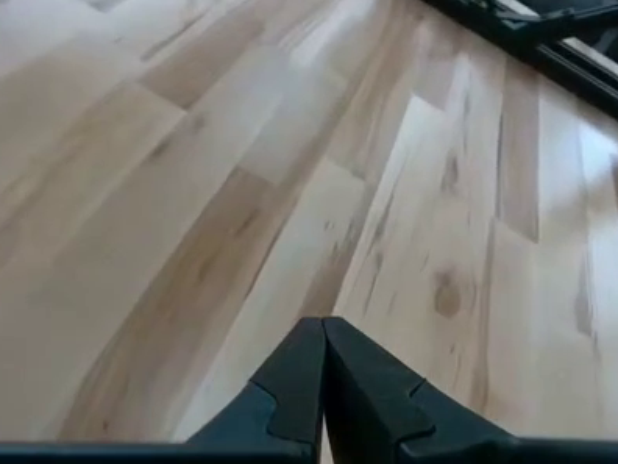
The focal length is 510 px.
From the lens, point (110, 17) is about 347 millimeters away.
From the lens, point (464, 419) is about 63 millimeters away.
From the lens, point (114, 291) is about 228 millimeters away.
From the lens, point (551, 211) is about 432 millimeters away.
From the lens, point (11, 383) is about 187 millimeters away.
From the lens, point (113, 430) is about 193 millimeters away.
